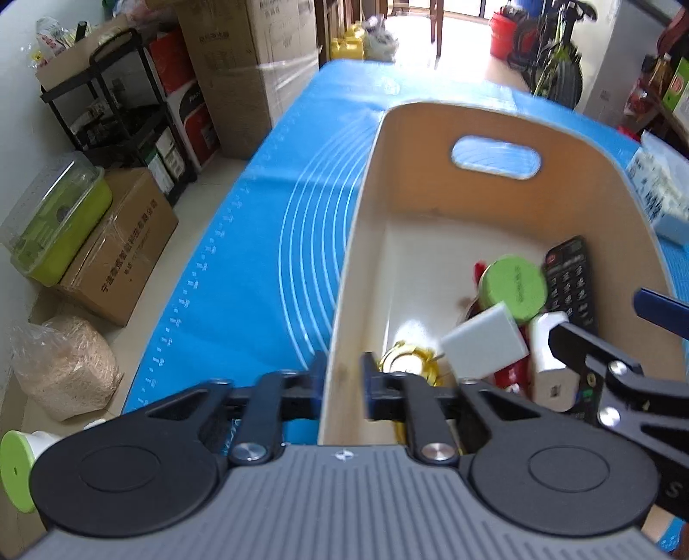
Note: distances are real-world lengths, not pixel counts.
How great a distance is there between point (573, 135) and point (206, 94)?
1.00m

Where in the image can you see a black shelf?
[129,116]

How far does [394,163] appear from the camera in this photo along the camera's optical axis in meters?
0.24

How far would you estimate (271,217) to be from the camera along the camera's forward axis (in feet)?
1.02

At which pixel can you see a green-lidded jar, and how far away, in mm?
(513, 282), 195 mm

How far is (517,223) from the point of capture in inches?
10.86

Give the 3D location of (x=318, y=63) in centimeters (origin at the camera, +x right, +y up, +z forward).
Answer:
(-10.0, 81.2, 98.9)

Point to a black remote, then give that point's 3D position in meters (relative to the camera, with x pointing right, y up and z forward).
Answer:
(569, 280), at (0.187, 0.002, 0.221)

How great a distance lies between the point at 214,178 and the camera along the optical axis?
1.01 m

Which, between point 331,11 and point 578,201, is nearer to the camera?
point 578,201

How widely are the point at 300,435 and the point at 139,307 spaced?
781mm

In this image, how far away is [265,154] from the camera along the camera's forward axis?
361mm

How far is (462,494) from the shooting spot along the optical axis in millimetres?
45

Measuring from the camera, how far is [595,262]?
0.21 meters

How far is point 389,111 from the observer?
0.20 meters

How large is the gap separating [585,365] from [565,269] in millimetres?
166

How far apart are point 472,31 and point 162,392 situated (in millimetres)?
2873

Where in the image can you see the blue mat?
[259,259]

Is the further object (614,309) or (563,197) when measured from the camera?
(563,197)

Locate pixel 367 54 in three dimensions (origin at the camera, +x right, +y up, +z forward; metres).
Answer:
(0.117, 1.167, 1.338)

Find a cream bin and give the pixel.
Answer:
(362, 241)

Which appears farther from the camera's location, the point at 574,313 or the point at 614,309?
the point at 574,313

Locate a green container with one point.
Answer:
(56, 224)
